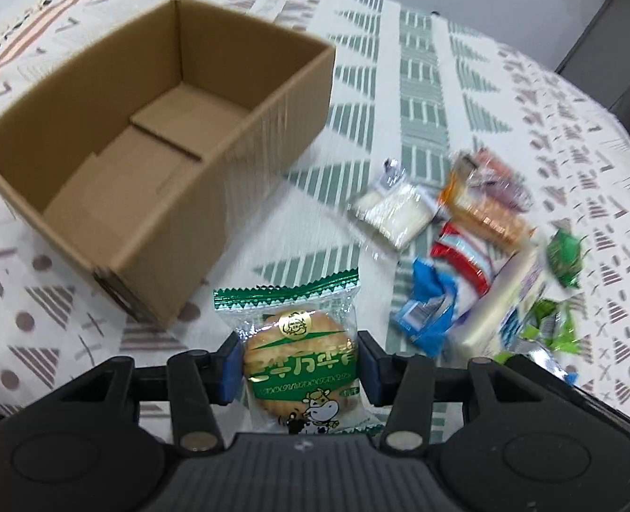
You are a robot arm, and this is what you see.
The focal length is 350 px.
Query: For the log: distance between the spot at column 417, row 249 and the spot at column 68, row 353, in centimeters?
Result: 26.7 centimeters
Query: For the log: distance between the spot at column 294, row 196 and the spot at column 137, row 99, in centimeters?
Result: 16.2 centimeters
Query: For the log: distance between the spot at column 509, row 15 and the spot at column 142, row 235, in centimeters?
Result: 166.1 centimeters
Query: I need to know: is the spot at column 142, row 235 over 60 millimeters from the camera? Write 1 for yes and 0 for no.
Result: 1
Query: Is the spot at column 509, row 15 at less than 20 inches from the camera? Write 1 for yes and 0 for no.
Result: 0
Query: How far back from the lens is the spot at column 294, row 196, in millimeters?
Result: 267 millimeters
